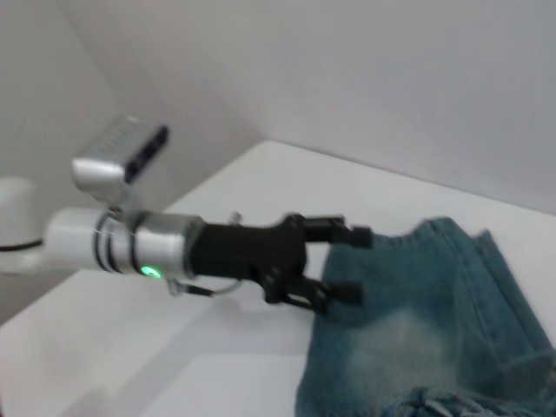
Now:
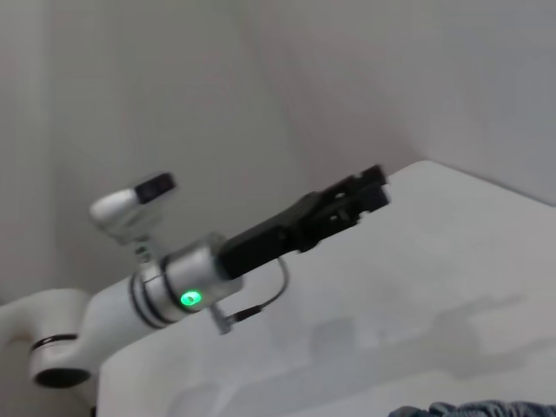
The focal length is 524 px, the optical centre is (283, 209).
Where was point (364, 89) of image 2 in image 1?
[205, 82]
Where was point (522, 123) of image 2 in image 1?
[330, 101]
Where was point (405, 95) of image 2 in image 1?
[240, 85]
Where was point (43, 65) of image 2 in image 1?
out of view
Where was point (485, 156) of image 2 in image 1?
[309, 131]
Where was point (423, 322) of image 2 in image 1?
hidden
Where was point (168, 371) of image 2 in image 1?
[56, 352]
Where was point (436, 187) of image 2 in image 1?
[276, 160]
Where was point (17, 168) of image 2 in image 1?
out of view
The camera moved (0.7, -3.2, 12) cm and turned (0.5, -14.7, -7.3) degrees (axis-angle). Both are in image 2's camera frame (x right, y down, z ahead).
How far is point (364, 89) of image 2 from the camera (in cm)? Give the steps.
Match in image 1: (205, 82)
Lens distortion: small
With the camera's turn undone = (205, 82) rotated by (-0.5, 14.7, 7.3) degrees = (356, 87)
Disparity in x = 356 - 364 = -8 px, too small to triangulate
Estimated depth ≈ 94.6 cm
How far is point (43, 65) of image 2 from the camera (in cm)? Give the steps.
Match in image 1: out of view, so can't triangulate
Estimated depth ≈ 124.3 cm
